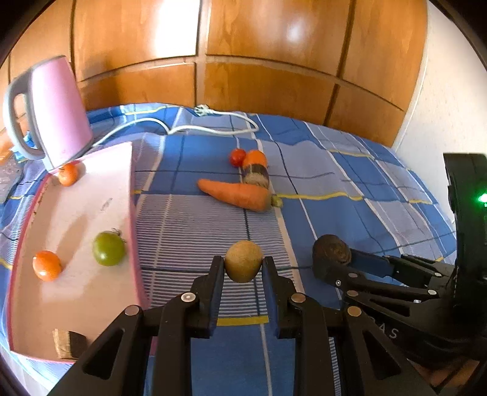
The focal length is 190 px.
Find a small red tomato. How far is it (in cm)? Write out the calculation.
Position in the image: (236, 157)
Opposite edges: (232, 166), (241, 148)
Span in the image = √((241 - 232)² + (166 - 148)²) = 20 px
True span ≈ 3.1 cm
Depth = focal length × true span / span in the image = 190 × 3.1 / 20 = 29.4 cm
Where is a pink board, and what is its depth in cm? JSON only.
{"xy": [91, 195], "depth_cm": 20.0}
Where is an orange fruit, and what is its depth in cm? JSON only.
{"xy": [255, 158], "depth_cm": 24.8}
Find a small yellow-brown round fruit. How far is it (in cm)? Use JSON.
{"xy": [243, 264], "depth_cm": 11.2}
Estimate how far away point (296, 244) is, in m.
0.193
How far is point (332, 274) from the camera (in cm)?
13.0
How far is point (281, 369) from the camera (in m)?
0.105
